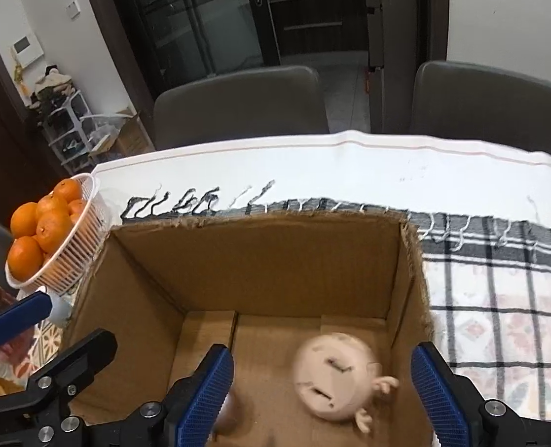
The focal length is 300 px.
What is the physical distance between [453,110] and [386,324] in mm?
414

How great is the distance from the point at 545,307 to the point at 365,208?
25.3 centimetres

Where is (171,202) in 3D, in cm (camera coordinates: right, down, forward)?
(-17.0, -3.8, 48.1)

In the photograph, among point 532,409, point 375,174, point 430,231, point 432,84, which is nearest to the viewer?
point 532,409

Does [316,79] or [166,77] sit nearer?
[316,79]

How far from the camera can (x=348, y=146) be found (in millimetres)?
469

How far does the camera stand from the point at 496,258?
279mm

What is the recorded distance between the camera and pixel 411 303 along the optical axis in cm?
15.3

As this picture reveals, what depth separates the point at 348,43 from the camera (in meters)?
2.656

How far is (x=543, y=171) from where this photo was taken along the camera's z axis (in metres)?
0.350

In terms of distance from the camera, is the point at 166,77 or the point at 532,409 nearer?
the point at 532,409

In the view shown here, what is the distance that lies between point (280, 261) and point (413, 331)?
0.104m

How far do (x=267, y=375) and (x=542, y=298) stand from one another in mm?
308

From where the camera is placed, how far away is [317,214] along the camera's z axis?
180mm

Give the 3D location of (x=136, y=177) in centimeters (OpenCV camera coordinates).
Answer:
(-28.8, -10.2, 57.9)

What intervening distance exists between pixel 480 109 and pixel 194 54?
1361mm

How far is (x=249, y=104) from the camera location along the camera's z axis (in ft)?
1.753

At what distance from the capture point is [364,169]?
0.424m

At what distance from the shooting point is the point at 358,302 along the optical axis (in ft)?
0.799

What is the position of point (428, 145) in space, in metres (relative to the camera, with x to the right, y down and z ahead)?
(0.238, -0.134, 0.433)

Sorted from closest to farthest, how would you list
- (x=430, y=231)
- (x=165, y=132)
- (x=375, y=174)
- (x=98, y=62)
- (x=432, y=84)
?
(x=430, y=231) → (x=375, y=174) → (x=432, y=84) → (x=165, y=132) → (x=98, y=62)

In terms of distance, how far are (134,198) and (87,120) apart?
137.9 cm

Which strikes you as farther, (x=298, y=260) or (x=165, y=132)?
(x=165, y=132)
